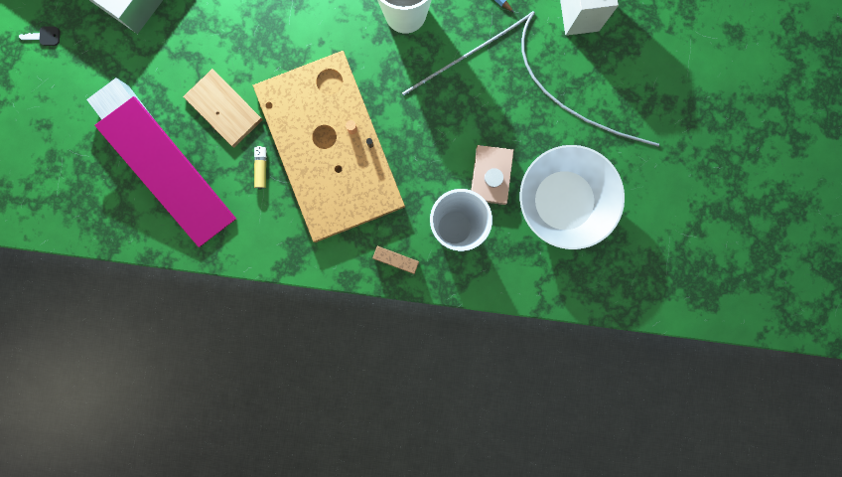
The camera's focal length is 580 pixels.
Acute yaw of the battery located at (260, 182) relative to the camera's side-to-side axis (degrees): 90°
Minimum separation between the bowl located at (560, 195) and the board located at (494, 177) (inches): 1 inch
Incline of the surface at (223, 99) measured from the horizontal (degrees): 0°
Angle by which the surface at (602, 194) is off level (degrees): 56°
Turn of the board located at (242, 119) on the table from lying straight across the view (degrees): 45°
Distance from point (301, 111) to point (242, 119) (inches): 3 inches
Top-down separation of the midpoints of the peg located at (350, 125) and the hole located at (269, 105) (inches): 4 inches
